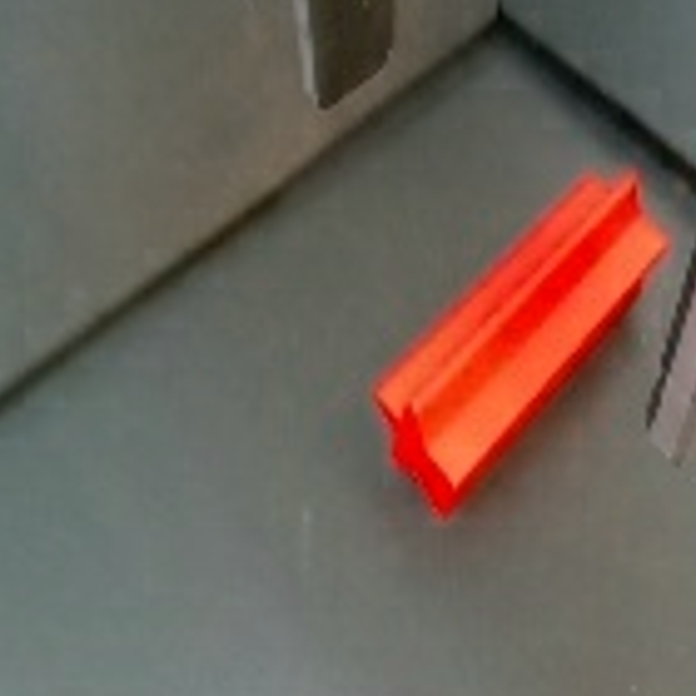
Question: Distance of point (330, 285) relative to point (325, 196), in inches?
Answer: 1.3

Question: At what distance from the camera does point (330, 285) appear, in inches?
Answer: 11.0

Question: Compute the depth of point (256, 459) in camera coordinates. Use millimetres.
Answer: 248

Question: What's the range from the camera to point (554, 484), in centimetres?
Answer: 23.3

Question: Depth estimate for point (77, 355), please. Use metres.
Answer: 0.273

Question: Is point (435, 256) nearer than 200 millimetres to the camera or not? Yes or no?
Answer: No.

